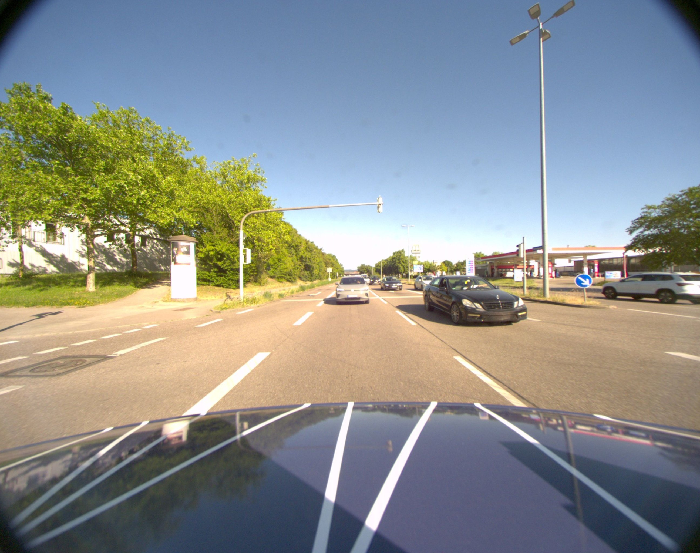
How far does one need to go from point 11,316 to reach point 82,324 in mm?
5462

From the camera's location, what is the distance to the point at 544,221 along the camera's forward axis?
12495mm

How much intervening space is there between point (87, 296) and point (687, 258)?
144 feet

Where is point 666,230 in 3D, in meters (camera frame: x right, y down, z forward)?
(26.36, -4.04, 20.53)

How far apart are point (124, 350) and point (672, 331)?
552 inches

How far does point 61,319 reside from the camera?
415 inches

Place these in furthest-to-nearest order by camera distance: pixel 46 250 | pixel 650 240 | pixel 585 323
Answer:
pixel 46 250 > pixel 650 240 > pixel 585 323

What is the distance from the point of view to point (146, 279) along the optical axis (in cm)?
2556

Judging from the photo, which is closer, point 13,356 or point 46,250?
point 13,356

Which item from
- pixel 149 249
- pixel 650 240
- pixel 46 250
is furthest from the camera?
pixel 149 249

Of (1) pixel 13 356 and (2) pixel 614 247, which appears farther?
(2) pixel 614 247

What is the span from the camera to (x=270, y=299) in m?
16.5

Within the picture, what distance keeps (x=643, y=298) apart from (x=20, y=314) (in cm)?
3165

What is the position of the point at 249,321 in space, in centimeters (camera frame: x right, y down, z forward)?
(-412, 169, 993)

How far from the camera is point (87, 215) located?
1581 cm

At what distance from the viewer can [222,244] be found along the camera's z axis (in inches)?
828

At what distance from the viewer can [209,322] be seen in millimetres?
9763

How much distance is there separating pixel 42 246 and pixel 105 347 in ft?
116

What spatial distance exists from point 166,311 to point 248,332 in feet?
25.4

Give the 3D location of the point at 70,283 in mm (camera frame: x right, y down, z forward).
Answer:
(-21250, 329, 18562)

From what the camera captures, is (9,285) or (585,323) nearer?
(585,323)

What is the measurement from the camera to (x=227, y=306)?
41.4 ft

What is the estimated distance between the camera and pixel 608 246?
45867 mm
